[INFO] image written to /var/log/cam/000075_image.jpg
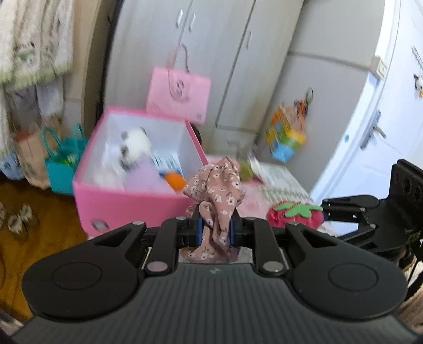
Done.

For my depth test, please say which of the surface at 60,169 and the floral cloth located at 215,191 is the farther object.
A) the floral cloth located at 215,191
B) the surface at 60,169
B
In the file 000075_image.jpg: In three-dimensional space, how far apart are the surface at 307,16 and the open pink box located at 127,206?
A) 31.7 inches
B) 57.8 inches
B
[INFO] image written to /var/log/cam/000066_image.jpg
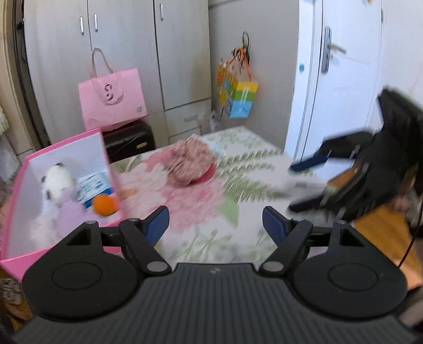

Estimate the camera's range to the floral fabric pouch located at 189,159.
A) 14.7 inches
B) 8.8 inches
A
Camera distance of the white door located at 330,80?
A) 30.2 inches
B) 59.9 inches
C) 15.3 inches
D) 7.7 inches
A
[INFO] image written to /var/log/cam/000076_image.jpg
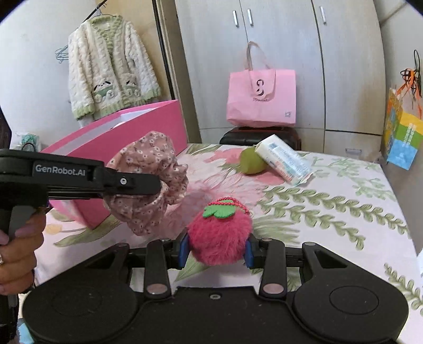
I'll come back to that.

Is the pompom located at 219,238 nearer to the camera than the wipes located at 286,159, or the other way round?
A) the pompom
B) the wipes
A
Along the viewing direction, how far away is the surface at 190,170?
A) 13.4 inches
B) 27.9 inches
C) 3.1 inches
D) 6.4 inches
A
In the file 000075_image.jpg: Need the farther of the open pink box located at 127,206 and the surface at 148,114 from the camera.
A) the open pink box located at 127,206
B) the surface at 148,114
B
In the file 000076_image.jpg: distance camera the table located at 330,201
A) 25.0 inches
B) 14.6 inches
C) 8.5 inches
C
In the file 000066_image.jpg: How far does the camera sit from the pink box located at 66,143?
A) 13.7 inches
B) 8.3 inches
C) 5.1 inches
A
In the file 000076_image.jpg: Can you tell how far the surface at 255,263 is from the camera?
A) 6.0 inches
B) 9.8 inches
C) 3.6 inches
C
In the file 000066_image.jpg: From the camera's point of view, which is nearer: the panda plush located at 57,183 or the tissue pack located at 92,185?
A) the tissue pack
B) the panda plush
B
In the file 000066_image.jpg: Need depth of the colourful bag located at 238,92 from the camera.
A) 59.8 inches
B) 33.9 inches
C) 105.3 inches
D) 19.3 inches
B
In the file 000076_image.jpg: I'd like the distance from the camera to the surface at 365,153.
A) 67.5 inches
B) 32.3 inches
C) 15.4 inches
B
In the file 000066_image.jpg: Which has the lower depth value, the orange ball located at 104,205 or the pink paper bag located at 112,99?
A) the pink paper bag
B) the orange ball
B
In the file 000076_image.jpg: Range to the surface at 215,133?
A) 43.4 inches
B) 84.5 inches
A
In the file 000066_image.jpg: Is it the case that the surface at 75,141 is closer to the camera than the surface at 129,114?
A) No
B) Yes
B
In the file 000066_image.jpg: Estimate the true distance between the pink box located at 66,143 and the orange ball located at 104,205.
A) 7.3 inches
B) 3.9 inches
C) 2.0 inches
A
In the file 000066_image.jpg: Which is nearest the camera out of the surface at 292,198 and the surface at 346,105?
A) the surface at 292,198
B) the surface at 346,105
A
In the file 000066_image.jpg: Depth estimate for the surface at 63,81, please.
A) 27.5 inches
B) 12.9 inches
A
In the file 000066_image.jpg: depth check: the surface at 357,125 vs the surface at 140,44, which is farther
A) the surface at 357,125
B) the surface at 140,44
A
